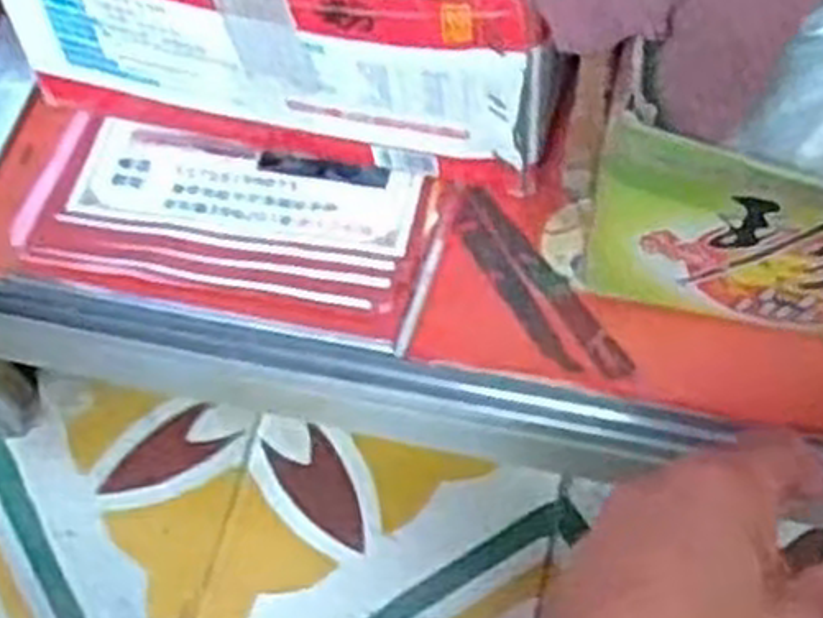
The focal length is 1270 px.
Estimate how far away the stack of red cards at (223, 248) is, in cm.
73.2
